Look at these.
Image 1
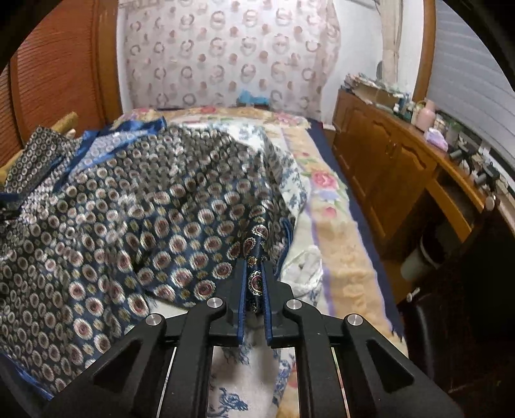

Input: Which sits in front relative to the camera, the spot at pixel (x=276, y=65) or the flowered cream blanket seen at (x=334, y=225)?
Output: the flowered cream blanket seen at (x=334, y=225)
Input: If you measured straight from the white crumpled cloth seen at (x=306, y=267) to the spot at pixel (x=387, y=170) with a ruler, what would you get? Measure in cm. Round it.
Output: 104 centimeters
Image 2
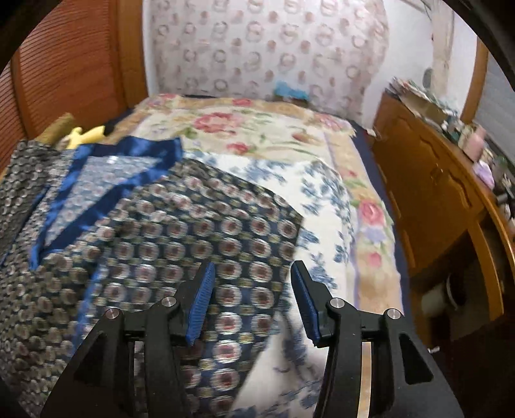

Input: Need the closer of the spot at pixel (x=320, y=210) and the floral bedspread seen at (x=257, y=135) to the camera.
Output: the spot at pixel (x=320, y=210)
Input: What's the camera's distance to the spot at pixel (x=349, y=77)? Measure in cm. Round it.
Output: 132 centimeters
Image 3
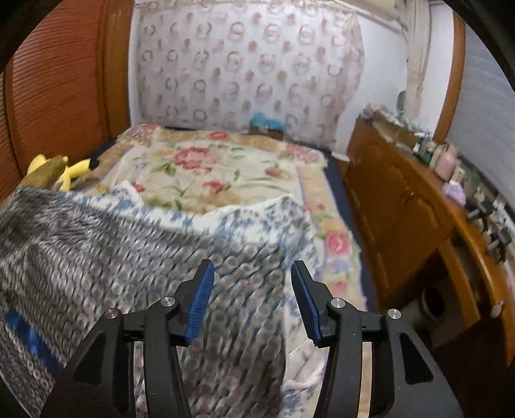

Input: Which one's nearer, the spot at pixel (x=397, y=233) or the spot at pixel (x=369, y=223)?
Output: the spot at pixel (x=397, y=233)
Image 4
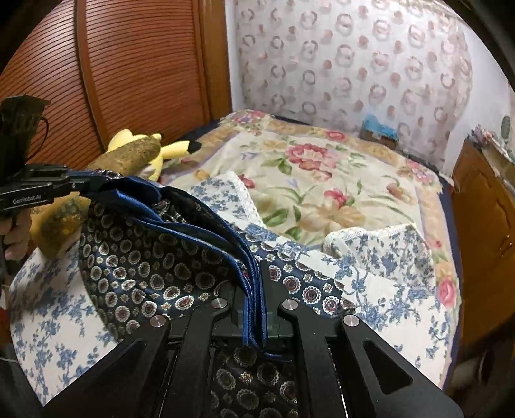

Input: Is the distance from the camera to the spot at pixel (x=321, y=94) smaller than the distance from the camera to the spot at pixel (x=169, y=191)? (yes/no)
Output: no
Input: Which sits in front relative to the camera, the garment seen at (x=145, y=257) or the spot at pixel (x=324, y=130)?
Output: the garment seen at (x=145, y=257)
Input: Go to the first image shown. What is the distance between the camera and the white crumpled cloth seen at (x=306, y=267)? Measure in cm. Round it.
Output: 39 centimeters
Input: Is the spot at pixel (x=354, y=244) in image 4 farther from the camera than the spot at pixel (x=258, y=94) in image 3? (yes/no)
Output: no
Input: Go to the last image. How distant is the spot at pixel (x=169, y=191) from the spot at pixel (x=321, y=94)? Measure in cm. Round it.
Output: 185 centimeters
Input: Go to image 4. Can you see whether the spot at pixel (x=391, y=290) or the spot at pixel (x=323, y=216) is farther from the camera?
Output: the spot at pixel (x=323, y=216)
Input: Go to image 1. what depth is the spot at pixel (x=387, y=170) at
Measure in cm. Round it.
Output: 102 centimeters
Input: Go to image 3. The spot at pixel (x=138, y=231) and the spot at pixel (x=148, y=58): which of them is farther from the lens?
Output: the spot at pixel (x=148, y=58)
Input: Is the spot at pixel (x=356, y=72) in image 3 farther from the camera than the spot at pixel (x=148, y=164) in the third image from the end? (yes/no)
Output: yes
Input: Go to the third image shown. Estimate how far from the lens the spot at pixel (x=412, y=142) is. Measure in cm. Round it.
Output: 101 centimeters
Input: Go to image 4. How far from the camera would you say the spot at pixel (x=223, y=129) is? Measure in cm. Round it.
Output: 109 centimeters
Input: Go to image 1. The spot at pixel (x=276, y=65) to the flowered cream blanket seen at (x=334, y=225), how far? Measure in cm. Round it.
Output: 179 centimeters
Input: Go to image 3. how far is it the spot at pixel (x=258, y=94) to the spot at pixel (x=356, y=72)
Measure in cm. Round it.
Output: 99 centimeters
